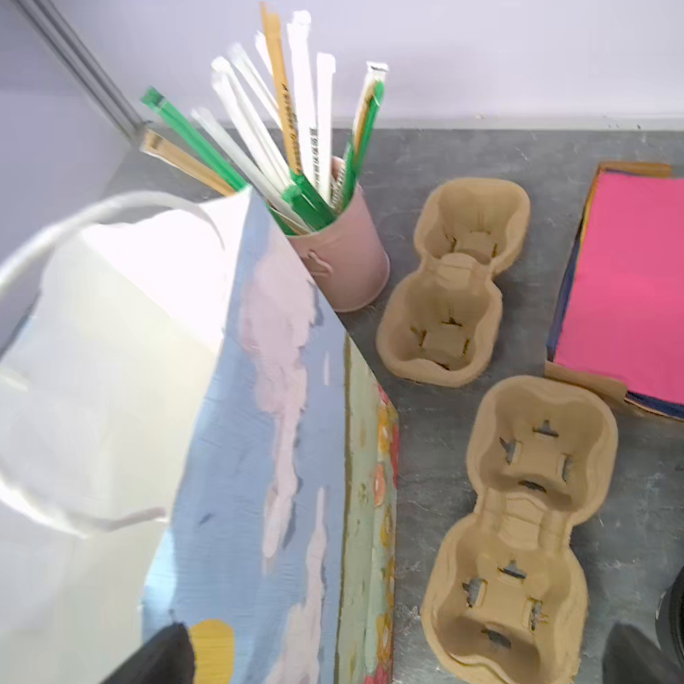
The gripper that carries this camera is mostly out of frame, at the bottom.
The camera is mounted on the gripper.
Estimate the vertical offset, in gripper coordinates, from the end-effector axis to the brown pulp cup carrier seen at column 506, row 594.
211 millimeters down.

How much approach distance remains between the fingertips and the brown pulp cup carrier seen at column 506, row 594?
Roughly 194 millimeters.

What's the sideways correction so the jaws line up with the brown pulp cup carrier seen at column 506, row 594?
89 millimeters to the right.

